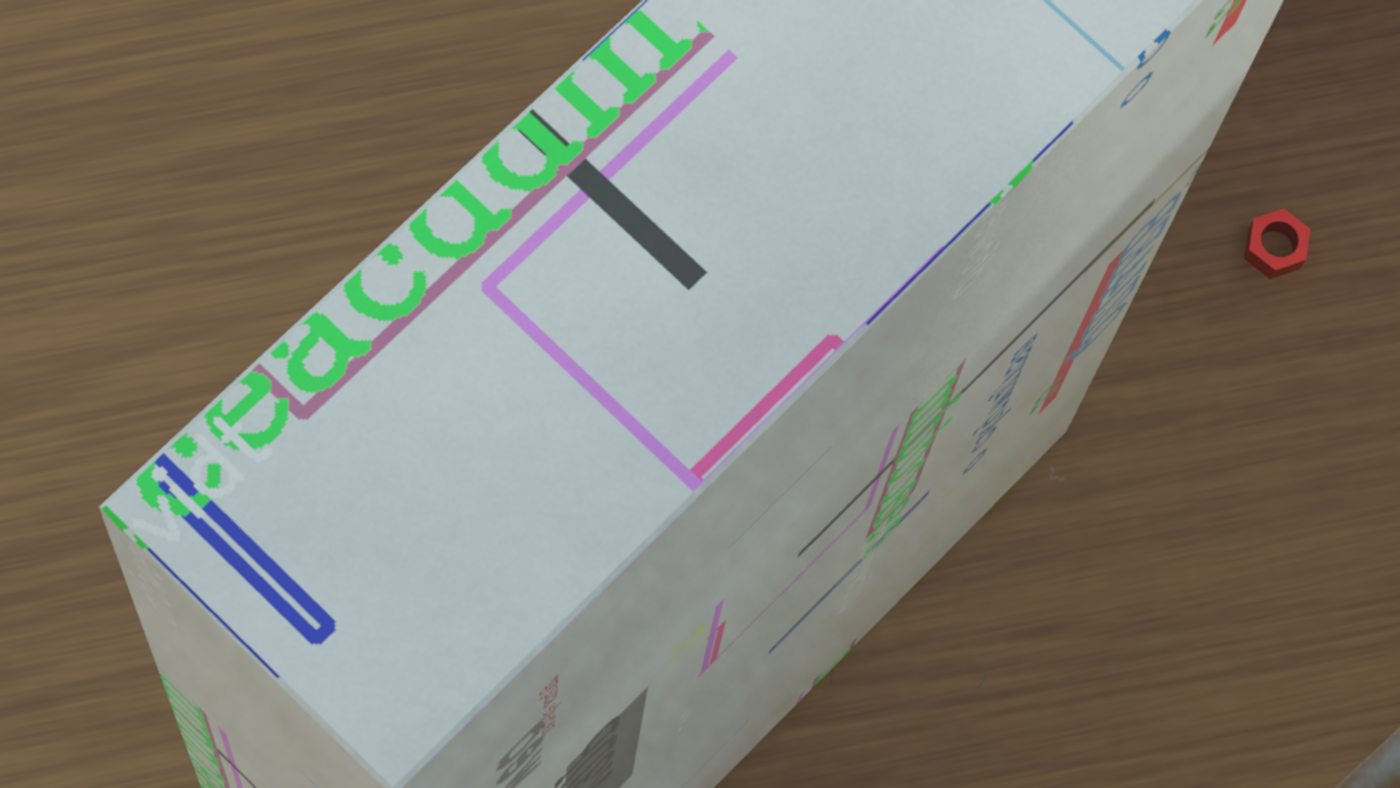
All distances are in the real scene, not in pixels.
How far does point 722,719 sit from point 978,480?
8.1 centimetres

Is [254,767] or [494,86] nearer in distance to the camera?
[254,767]

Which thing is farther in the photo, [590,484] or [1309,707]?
[1309,707]

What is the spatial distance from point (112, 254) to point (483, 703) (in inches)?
14.01

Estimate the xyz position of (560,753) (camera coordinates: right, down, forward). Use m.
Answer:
(-0.022, 0.057, 0.605)

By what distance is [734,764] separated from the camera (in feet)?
2.69

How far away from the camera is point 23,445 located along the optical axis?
2.742 feet

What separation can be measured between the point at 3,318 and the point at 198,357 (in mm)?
44

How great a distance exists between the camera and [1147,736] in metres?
0.83

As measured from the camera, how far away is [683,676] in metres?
0.65

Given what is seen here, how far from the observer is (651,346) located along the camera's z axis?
53.2 centimetres

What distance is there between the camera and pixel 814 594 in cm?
70.9

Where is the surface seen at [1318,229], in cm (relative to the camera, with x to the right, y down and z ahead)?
(13.9, -3.7, 86.6)

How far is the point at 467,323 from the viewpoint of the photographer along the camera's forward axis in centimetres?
53.1

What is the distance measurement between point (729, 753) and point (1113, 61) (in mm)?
281

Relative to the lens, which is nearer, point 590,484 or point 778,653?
point 590,484

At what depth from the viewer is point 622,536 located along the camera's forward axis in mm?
523
